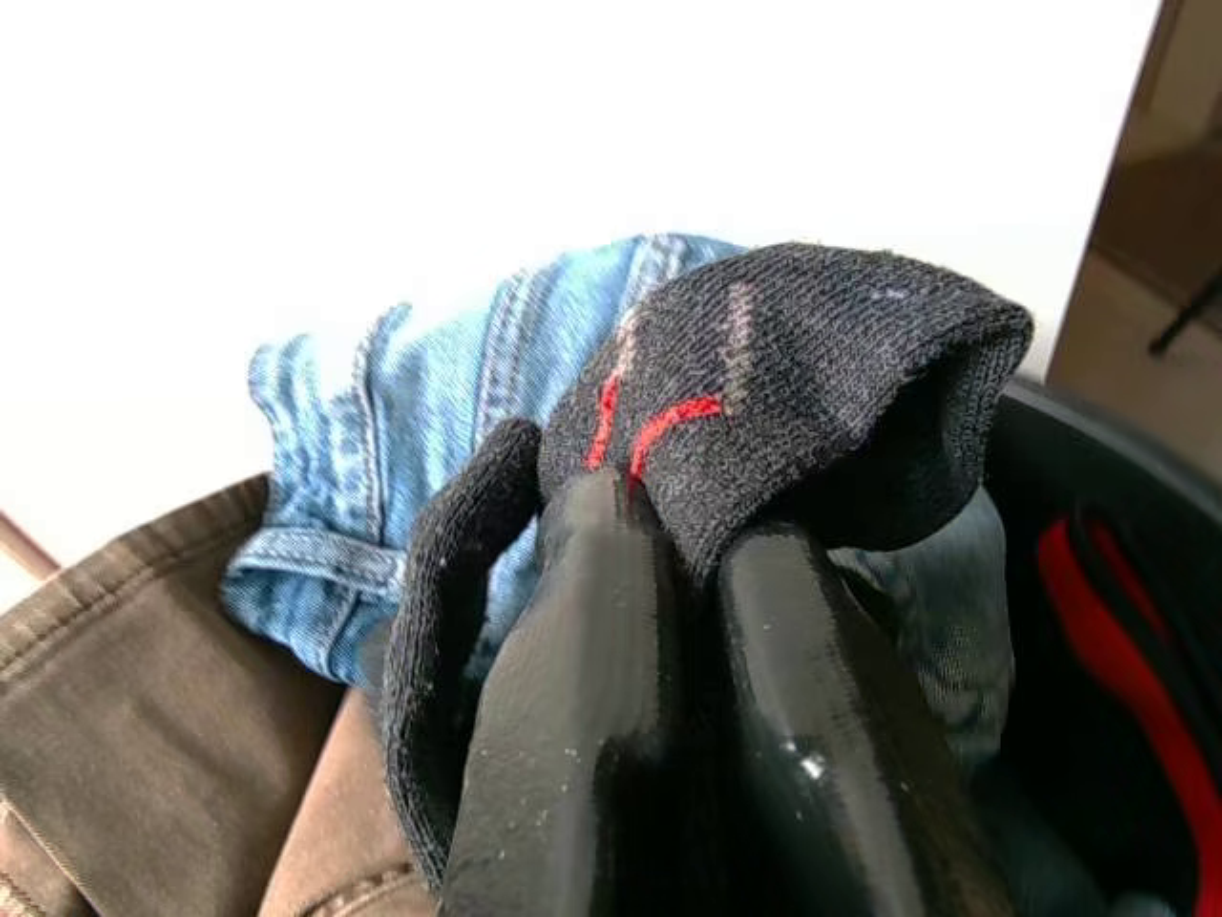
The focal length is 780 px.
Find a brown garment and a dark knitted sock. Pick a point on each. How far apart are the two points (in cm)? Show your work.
Brown garment: at (180, 774), depth ≈ 18.7 cm
Dark knitted sock: at (825, 377), depth ≈ 9.1 cm
Offset in the image plane ≈ 15.6 cm
Depth offset = 18.7 - 9.1 = 9.6 cm
Distance = sqrt(offset in the image plane^2 + depth offset^2) = sqrt(15.6^2 + 9.6^2) = 18.3 cm
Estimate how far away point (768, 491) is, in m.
0.081
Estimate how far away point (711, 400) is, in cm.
9.3
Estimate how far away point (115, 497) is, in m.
0.427
